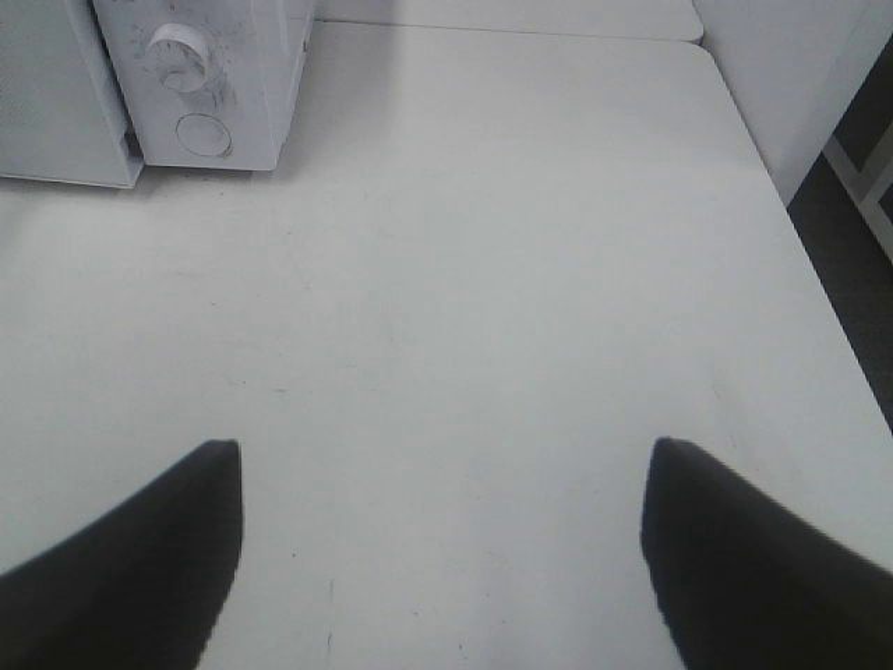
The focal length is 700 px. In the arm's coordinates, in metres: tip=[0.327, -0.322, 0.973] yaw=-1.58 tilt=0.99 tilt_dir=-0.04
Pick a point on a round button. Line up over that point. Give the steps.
Round button: pixel (203, 133)
Spot straight below the gripper: below the image
Error right in the image ≈ -0.147 m
Error up in the image ≈ 0.336 m
Image right, in the arm's axes = (cos(yaw), sin(yaw)) = (cos(-1.58), sin(-1.58)) = (-0.009, -1.000)
Image up, in the arm's axes = (-sin(yaw), cos(yaw)) = (1.000, -0.009)
Move = error right × image right + error up × image up = -0.147 × (-0.009, -1.000) + 0.336 × (1.000, -0.009) = (0.337, 0.144) m
New position = tip + move = (0.327, -0.322) + (0.337, 0.144) = (0.664, -0.178) m
Distance to move = √(0.337² + 0.144²) = 0.366 m
Lined up before moving (within 0.02 m)? 0.366 ≥ 0.02, so no
